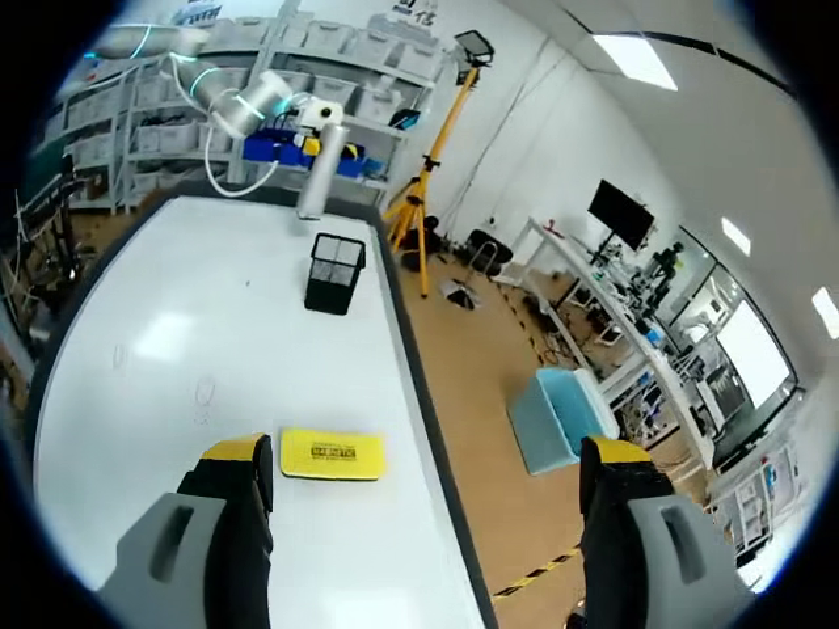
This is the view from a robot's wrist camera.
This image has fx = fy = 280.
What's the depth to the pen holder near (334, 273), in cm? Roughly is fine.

~37 cm

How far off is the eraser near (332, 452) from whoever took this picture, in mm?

~244 mm

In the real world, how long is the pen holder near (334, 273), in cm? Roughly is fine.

~12 cm

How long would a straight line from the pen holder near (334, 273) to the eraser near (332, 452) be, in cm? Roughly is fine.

~24 cm

